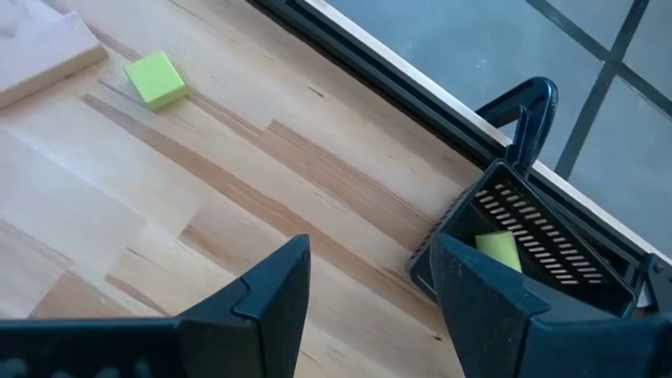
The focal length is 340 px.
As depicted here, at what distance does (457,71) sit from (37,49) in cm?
131.3

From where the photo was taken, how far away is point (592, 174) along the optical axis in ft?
4.493

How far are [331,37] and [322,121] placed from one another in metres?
0.069

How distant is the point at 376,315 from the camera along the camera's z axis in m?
0.264

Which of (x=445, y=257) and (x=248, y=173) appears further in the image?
(x=248, y=173)

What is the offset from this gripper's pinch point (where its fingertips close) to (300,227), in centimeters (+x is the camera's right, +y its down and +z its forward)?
(-4.2, 1.0, 15.2)

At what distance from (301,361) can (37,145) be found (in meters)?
0.236

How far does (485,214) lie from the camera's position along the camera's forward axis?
290 mm

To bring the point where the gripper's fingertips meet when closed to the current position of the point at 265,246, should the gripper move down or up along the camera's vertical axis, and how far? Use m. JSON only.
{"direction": "down", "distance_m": 0.023}

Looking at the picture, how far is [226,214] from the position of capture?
250 millimetres

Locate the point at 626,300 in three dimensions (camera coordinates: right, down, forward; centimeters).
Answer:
(21.4, 8.3, 25.4)

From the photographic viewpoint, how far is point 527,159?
0.277 metres

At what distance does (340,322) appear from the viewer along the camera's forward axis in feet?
0.844

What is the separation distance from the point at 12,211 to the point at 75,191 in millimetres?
37

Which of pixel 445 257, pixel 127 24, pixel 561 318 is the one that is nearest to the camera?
pixel 561 318

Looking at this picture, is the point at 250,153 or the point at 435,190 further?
the point at 435,190

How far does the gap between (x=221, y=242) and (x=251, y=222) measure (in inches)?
1.01

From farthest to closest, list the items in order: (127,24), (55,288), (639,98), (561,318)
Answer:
(639,98), (127,24), (55,288), (561,318)

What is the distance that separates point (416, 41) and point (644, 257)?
1.168 m

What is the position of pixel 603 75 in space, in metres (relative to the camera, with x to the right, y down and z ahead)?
(1.145, -0.507, 1.479)

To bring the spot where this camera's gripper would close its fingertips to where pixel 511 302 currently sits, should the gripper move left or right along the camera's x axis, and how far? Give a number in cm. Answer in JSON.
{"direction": "right", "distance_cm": 2.1}

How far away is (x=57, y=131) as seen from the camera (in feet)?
0.761

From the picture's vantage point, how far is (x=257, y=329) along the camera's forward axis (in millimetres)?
60

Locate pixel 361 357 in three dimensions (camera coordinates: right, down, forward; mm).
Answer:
(15, 126, 257)

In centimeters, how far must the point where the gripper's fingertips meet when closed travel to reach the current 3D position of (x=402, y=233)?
17.5

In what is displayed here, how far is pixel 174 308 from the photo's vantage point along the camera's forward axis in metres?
0.233

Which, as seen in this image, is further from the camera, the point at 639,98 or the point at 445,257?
the point at 639,98
